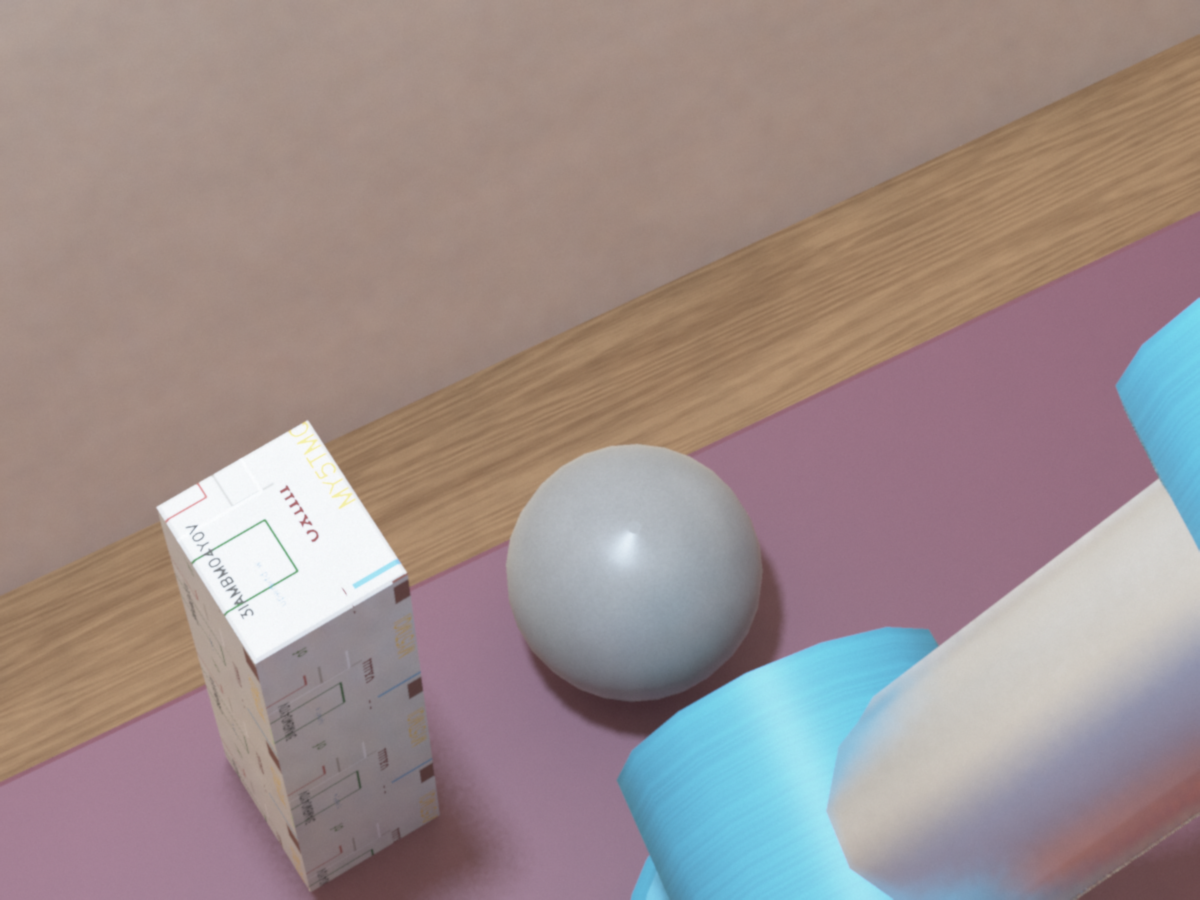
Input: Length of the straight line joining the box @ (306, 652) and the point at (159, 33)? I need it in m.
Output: ~0.609m
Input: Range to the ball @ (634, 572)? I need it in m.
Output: ~1.095m
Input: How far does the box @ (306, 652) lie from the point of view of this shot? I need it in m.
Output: ~0.973m
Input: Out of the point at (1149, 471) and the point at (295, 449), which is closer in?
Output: The point at (295, 449)
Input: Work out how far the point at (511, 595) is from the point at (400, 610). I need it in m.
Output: ~0.138m
